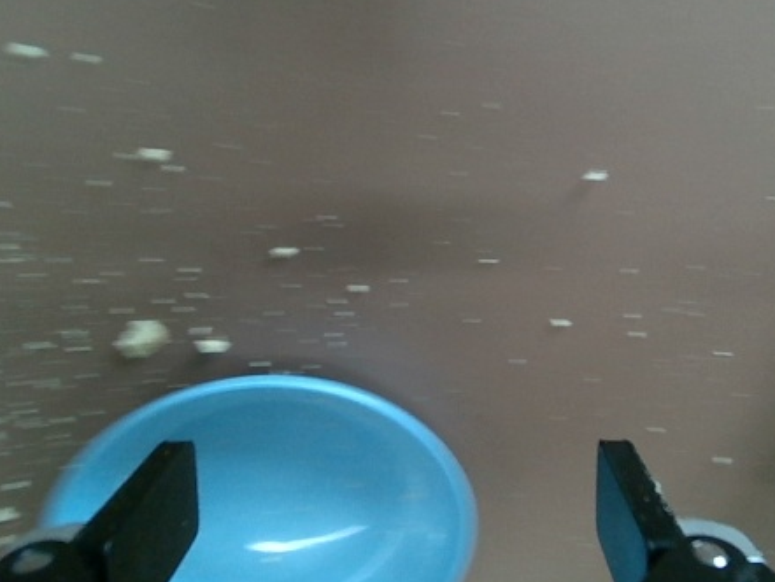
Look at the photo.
**Question:** Is the blue plate at pixel (337, 507) still farther away than 27 centimeters along the line the tool tip is pointing?
**Answer:** Nope.

**Question:** Camera view: the blue plate at pixel (337, 507) left or right of the gripper?
**Answer:** left

